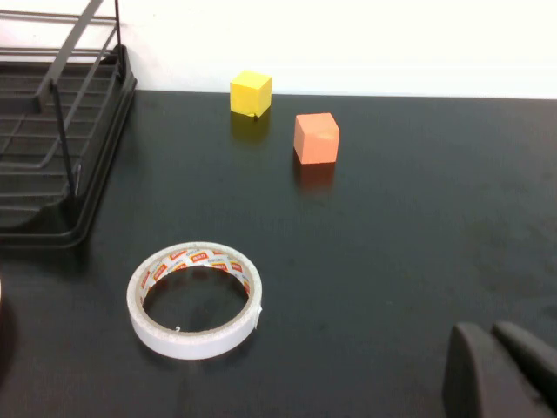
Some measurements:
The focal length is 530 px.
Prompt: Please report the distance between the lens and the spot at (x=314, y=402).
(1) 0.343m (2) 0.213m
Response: 1

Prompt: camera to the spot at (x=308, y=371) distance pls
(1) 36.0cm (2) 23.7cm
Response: 1

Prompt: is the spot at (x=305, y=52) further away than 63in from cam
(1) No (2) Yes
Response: 1

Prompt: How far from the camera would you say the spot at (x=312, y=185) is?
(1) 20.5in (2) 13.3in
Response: 1

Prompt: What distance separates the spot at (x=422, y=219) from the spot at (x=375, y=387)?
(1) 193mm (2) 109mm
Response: 1

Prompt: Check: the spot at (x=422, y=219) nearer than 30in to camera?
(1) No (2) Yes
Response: 2

